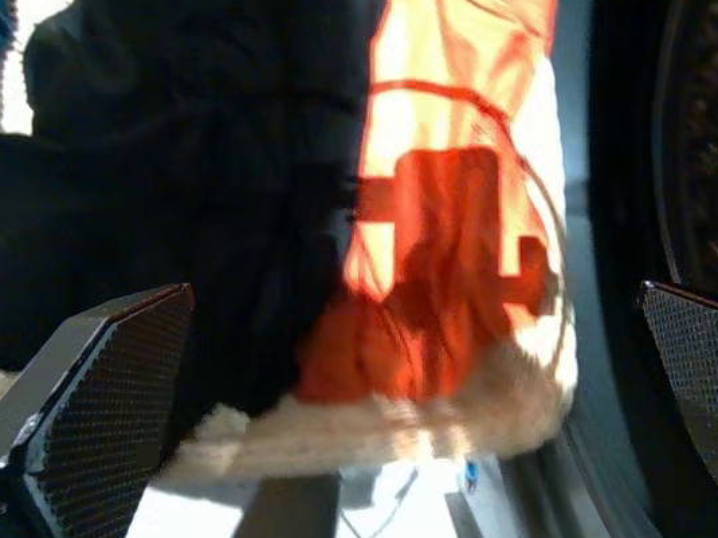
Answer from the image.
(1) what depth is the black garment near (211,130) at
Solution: about 23.8 centimeters
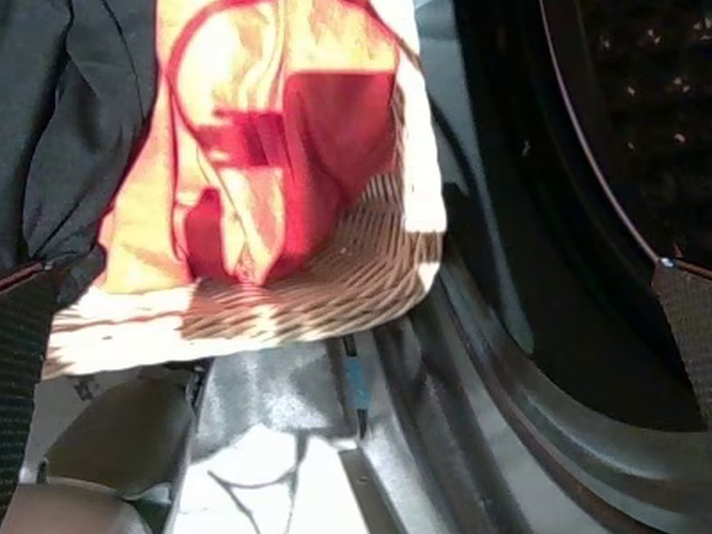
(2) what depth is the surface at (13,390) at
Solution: about 9.0 centimeters
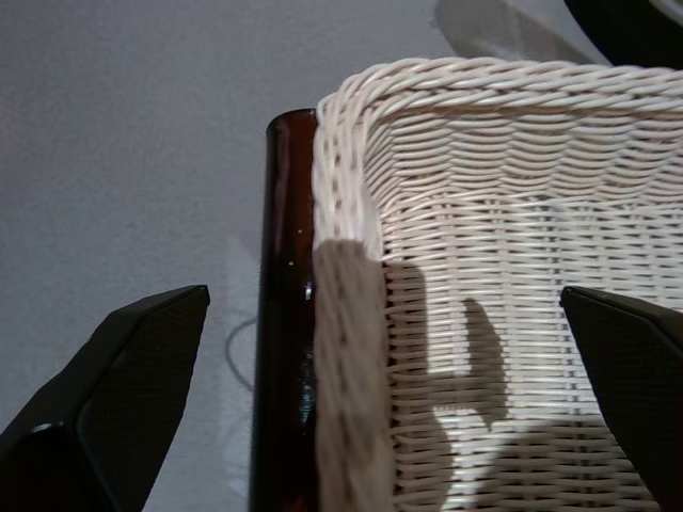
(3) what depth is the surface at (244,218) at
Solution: about 55.2 centimeters
